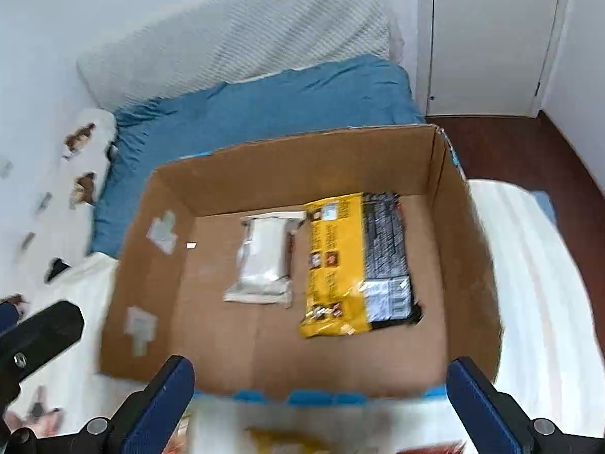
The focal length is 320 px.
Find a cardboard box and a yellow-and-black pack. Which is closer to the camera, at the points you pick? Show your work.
Cardboard box: pixel (178, 262), depth: about 37.2 cm
Yellow-and-black pack: pixel (359, 285), depth: about 28.1 cm
Comparison: 28.1 < 37.2
Closer: yellow-and-black pack
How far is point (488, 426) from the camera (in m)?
0.073
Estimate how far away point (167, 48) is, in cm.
106.5
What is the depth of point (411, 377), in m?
0.267
